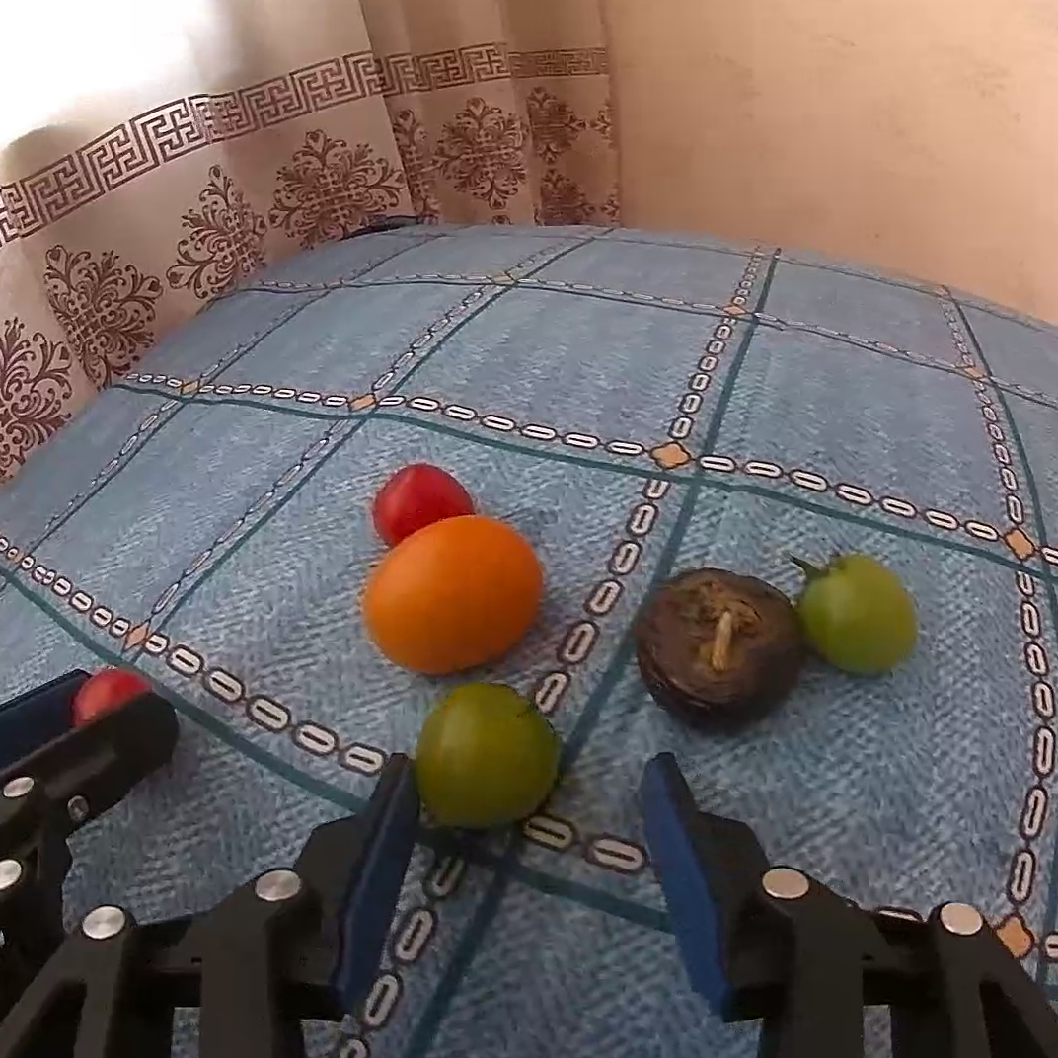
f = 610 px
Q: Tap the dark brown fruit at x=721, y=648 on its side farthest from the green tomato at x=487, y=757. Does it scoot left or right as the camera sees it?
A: left
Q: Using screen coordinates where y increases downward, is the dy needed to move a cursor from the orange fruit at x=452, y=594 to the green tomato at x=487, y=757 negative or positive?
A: positive
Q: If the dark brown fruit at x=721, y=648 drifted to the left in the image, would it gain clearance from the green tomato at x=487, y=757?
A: no
